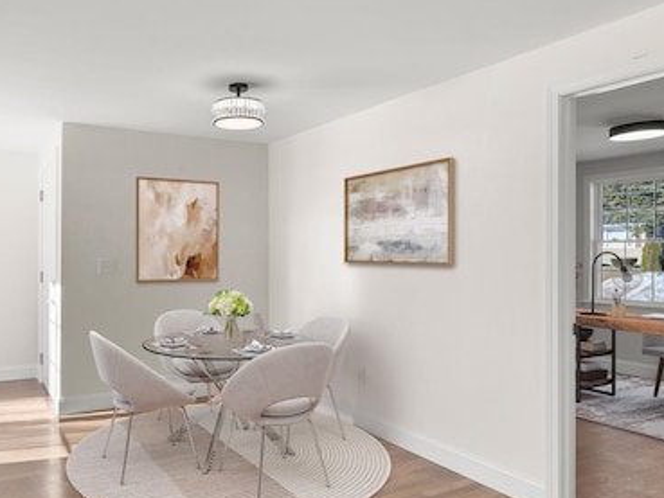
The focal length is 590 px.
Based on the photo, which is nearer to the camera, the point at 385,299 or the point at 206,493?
the point at 206,493

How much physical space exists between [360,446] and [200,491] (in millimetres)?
1259

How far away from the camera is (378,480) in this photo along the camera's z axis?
3.44 meters

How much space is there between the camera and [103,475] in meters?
3.24

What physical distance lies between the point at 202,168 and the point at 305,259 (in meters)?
1.25

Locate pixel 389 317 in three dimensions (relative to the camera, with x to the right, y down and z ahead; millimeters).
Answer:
(380, 480, 4251)

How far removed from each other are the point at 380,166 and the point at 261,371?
76.8 inches

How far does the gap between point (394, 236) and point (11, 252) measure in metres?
3.93

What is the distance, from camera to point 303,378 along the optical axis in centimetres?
310

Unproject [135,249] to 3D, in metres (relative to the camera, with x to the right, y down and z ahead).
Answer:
(-1.68, 0.00, 4.86)

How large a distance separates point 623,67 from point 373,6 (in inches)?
46.1

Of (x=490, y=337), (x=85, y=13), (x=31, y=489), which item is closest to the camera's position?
(x=85, y=13)

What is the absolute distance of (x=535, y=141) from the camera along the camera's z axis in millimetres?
3294

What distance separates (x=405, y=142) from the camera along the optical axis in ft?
13.6

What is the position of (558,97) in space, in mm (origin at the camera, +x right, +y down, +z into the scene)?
(1100, -750, 3180)

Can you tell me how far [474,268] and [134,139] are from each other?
299 centimetres

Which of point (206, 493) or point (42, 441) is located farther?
point (42, 441)

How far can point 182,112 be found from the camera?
4337mm

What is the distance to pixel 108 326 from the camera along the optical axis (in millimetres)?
4721

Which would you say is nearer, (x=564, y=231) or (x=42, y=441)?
(x=564, y=231)

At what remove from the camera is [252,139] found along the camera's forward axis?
5446 millimetres

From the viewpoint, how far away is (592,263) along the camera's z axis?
6879 millimetres

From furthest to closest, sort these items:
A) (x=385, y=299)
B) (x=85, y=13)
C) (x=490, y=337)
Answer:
1. (x=385, y=299)
2. (x=490, y=337)
3. (x=85, y=13)
